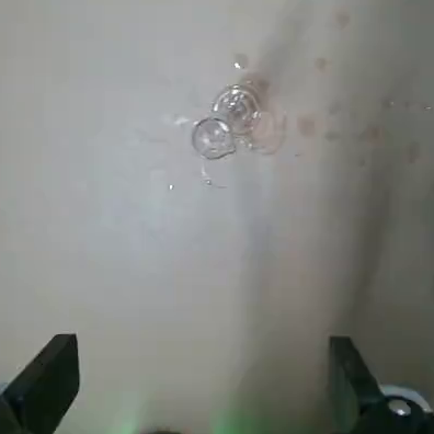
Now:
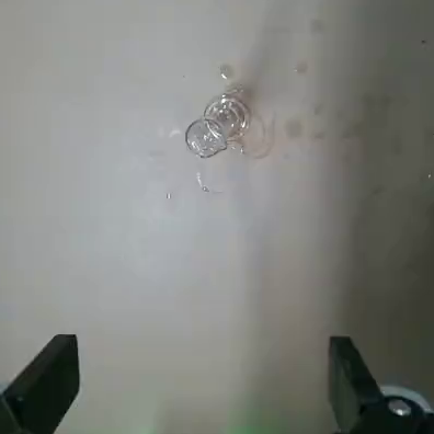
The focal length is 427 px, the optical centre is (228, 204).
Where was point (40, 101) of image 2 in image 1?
[42, 79]
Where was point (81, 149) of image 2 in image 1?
[83, 132]
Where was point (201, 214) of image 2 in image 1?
[203, 208]
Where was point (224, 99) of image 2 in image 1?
[235, 90]
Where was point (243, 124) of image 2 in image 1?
[254, 117]
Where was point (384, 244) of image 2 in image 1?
[390, 252]
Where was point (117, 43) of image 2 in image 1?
[128, 23]
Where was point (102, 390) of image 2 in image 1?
[91, 378]
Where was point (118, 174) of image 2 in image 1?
[121, 161]
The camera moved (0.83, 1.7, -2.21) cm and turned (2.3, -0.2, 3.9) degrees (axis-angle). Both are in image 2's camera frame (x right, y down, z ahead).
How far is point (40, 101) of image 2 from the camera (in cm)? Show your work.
Match in image 1: (42, 79)
Lens distortion: small
Corrected for the turn = (42, 79) rotated by (-2.3, 0.2, -3.9) degrees = (38, 110)
Disparity in y = 110 - 101 = 9 px, too small to triangulate
Depth ≈ 56.7 cm
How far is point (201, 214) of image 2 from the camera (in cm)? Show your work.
Match in image 1: (203, 208)
Lens distortion: small
Corrected for the turn = (203, 208) rotated by (-2.3, 0.2, -3.9) degrees = (205, 227)
Disparity in y = 227 - 214 = 13 px
Pixels from centre = 227 - 204 = 23 px
Depth = (focal length * move down - pixels from centre * move ahead) / disparity = (427 * 1.7 - 23 * (-2.21)) / 13 = (725.9 - (-50.83)) / 13 = 776.73 / 13 = 59.7 cm
